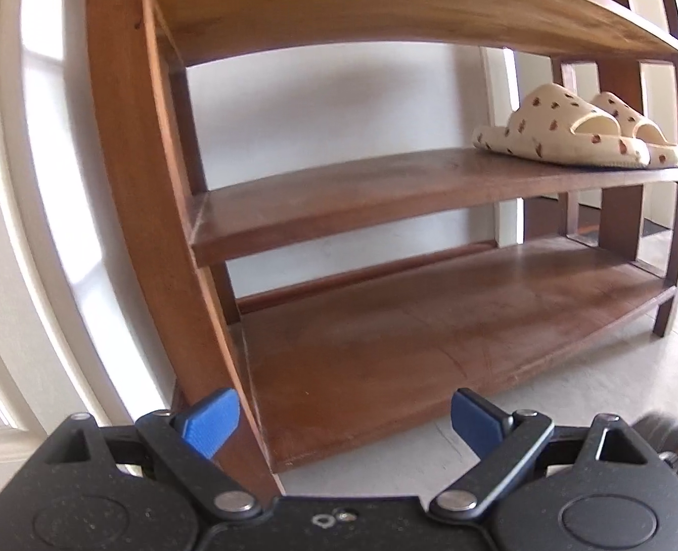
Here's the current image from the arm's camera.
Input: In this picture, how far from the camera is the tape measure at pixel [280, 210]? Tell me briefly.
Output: No tape measure in view, so I can't say.
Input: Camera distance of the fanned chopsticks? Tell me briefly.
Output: I can't find the fanned chopsticks in this picture.
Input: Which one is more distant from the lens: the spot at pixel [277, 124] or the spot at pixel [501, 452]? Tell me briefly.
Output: The spot at pixel [277, 124] sits farther back.
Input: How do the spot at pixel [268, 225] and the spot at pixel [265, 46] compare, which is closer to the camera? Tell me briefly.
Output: That's the spot at pixel [268, 225].
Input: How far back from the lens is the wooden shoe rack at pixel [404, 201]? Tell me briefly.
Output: 23.6 cm.
